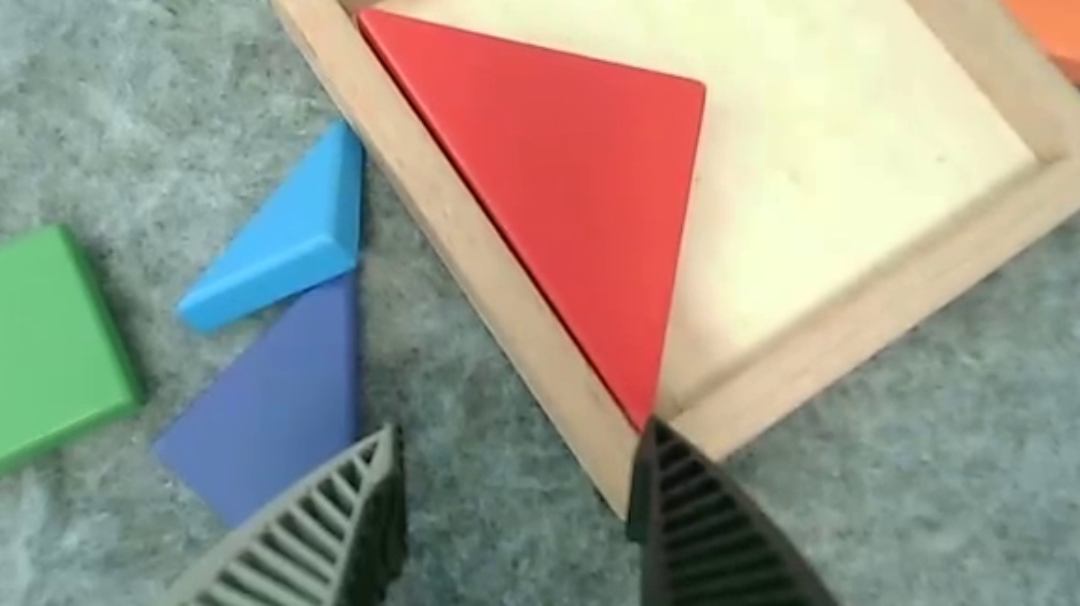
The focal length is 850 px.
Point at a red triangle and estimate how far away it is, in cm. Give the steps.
Pixel: (562, 178)
Opposite edges: (495, 225), (701, 84)
Span in the image = sqrt((701 - 495)**2 + (225 - 84)**2) = 250 px
Real span ~ 5.0 cm
Distance from the camera = focal length * real span / span in the image = 850 * 5.0 / 250 = 17.0 cm
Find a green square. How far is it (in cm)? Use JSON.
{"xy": [12, 347], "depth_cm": 14.5}
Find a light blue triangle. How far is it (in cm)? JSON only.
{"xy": [282, 241], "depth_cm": 14.7}
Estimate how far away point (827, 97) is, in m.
0.18
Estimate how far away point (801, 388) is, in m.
0.16
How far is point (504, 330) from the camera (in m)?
0.15
